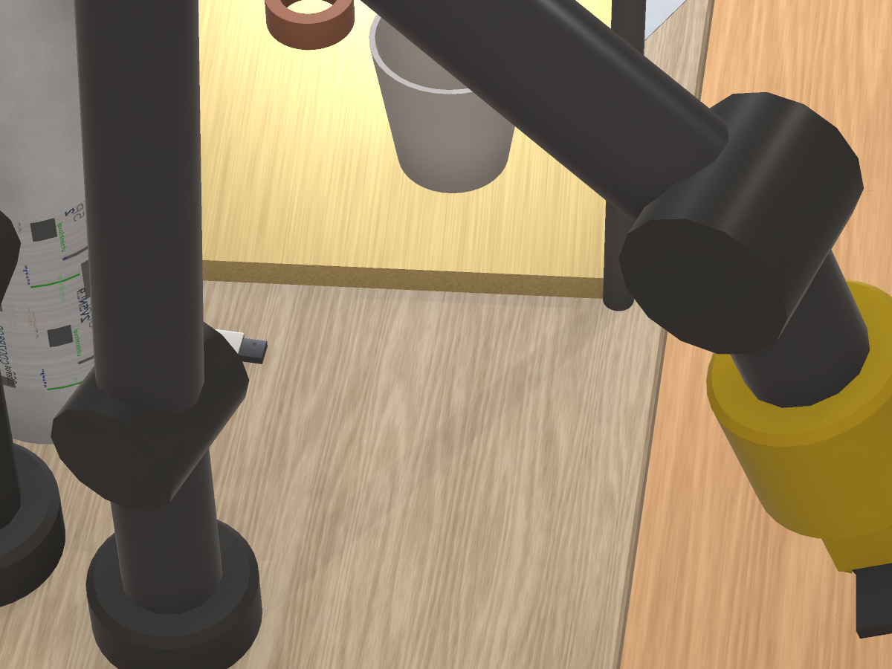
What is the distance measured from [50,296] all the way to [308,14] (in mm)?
293

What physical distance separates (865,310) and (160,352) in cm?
32.9

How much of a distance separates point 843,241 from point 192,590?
1351 mm

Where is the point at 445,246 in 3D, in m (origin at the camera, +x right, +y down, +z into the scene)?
(0.000, -0.044, 1.648)

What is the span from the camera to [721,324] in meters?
1.079

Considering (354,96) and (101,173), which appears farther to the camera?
(354,96)

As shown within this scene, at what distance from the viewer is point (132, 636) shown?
146.8 centimetres

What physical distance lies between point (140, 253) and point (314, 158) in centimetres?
40.7

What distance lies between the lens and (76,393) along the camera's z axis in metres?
1.383

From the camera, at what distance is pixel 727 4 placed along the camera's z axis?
9.583 ft

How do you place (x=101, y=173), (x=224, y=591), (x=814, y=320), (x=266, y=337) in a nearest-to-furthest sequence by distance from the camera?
(x=814, y=320) < (x=101, y=173) < (x=224, y=591) < (x=266, y=337)

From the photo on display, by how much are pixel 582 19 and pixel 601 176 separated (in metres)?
0.052

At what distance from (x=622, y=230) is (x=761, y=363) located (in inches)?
19.26

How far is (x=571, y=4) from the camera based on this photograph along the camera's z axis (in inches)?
42.80

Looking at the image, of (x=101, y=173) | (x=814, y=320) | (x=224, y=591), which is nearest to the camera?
(x=814, y=320)

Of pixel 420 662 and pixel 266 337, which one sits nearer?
pixel 420 662

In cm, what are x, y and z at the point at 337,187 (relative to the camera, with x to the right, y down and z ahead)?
(-5.5, -7.5, 167.6)

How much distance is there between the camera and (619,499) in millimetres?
1558

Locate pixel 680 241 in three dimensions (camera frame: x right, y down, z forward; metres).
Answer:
(0.076, -0.030, 1.060)

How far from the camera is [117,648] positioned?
1.479 meters

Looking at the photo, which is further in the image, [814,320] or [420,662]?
[420,662]

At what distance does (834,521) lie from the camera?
1.145 metres

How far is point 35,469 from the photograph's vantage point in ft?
5.021
